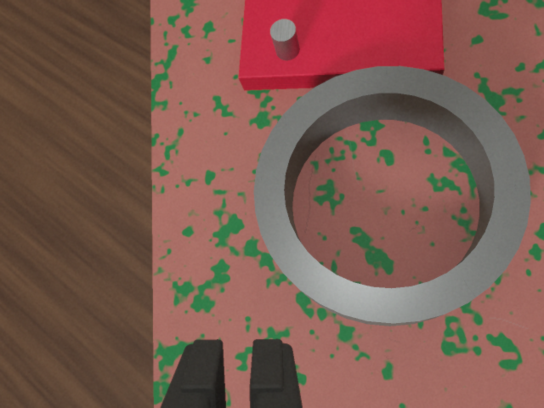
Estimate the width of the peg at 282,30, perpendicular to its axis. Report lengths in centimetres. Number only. 1.1
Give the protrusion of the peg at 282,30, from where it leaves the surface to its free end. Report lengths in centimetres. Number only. 1.5
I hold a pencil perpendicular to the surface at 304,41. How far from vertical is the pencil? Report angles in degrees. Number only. 0
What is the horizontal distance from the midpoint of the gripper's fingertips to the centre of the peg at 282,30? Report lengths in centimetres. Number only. 13.4
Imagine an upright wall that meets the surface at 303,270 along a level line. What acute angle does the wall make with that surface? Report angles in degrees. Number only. 90
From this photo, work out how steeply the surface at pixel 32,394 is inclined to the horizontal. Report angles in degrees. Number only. 0
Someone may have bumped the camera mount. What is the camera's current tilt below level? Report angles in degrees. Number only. 71
